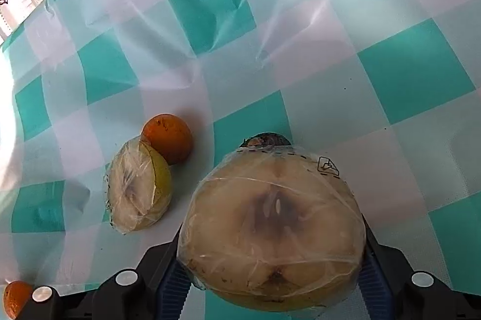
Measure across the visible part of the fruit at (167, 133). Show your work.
Actual size: about 3.7 cm
Edge pixels: (152, 117), (188, 155)
Size in the image = sqrt((188 - 152)^2 + (155 - 117)^2) = 52 px
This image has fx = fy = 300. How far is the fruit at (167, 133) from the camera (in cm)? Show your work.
Distance = focal length * actual size / size in the image = 300 * 3.7 / 52 = 21.3 cm
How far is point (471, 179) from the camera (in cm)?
11.6
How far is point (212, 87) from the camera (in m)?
0.23
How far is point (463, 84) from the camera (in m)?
0.14
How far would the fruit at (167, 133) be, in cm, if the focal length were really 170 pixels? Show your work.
Distance = focal length * actual size / size in the image = 170 * 3.7 / 52 = 12.1 cm
